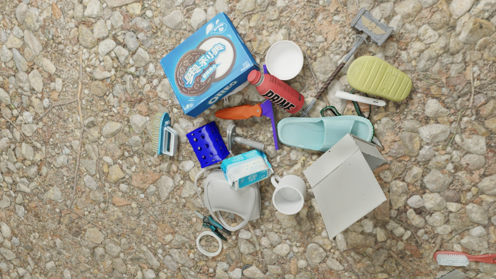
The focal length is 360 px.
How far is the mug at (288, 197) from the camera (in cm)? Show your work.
Opposite edges: (288, 174), (288, 214)
Real size parallel to the image plane ~ 12.0 cm
Apparent size = 214 - 174 = 40 px
Distance = focal length * real size / apparent size = 360 * 12.0 / 40 = 108.0 cm
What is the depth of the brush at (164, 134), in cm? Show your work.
Opposite edges: (165, 112), (164, 154)
Real size parallel to the image plane ~ 13.4 cm
Apparent size = sqrt((165 - 164)**2 + (154 - 112)**2) = 42 px
Distance = focal length * real size / apparent size = 360 * 13.4 / 42 = 114.9 cm
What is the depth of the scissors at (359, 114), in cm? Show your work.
Opposite edges: (320, 113), (383, 146)
Real size parallel to the image plane ~ 19.7 cm
Apparent size = sqrt((383 - 320)**2 + (146 - 113)**2) = 71 px
Distance = focal length * real size / apparent size = 360 * 19.7 / 71 = 99.9 cm
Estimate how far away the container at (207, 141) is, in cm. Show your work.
Opposite edges: (200, 127), (217, 162)
Real size parallel to the image plane ~ 12.1 cm
Apparent size = sqrt((217 - 200)**2 + (162 - 127)**2) = 39 px
Distance = focal length * real size / apparent size = 360 * 12.1 / 39 = 111.7 cm
